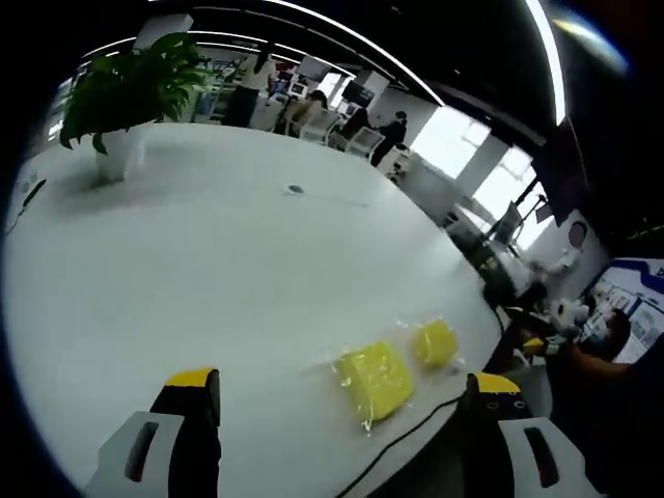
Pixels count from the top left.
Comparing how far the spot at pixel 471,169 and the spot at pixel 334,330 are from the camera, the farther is the spot at pixel 471,169.
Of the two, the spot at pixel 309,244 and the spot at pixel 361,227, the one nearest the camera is the spot at pixel 309,244.
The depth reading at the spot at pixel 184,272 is 23.5 cm.
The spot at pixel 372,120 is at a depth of 549.4 cm.
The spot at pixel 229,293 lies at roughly 25.5 cm from the camera.
